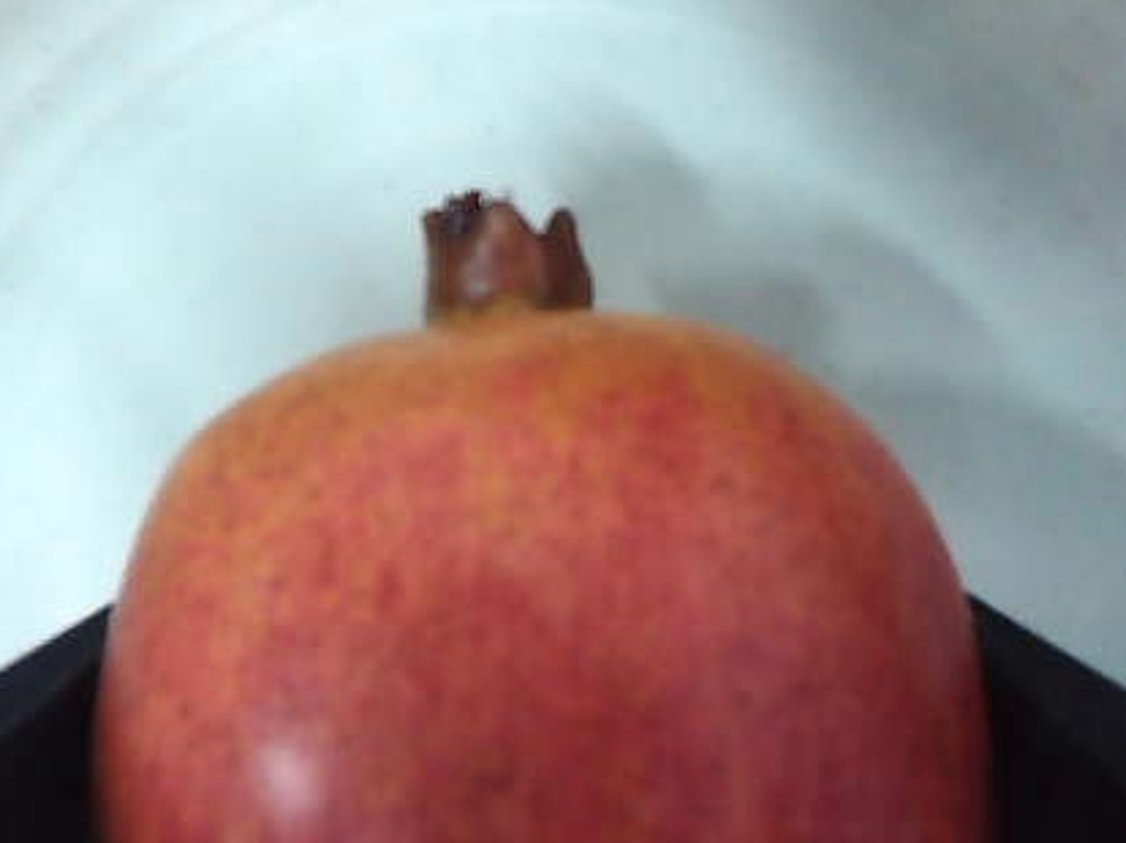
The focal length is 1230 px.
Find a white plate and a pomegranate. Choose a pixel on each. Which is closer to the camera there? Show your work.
White plate: at (885, 91), depth ≈ 14.5 cm
Pomegranate: at (542, 662), depth ≈ 7.9 cm
Compare the depths: 7.9 < 14.5
Answer: pomegranate
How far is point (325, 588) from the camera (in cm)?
8.2
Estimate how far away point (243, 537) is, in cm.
8.7
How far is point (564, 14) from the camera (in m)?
0.15
